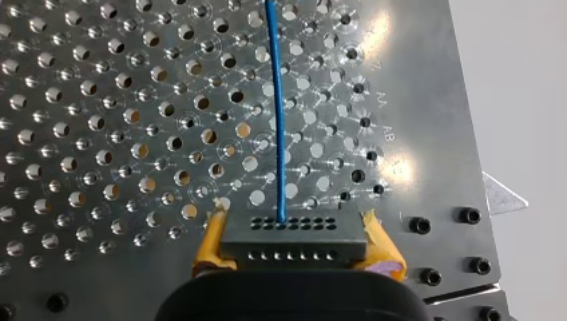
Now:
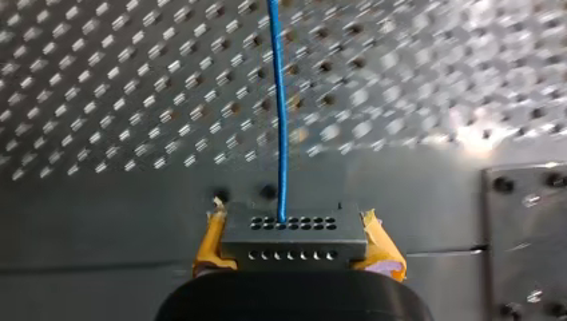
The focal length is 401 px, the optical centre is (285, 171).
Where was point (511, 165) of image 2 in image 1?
hidden
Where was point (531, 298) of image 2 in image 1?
out of view
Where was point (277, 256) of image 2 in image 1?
moved
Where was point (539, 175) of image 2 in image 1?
hidden
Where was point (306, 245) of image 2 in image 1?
moved
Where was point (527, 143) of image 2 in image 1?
hidden
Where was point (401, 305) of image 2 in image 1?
on the gripper
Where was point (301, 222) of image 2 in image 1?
on the gripper
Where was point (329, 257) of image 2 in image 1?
moved
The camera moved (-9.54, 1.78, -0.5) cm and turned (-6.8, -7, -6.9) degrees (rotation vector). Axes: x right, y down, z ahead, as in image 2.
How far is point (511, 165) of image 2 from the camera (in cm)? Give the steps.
Same point in image 1: hidden, so can't triangulate
Depth by eye ~ 23.8 cm
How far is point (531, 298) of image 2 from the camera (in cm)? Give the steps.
Same point in image 1: out of view, so can't triangulate
Depth by eye ~ 24.5 cm
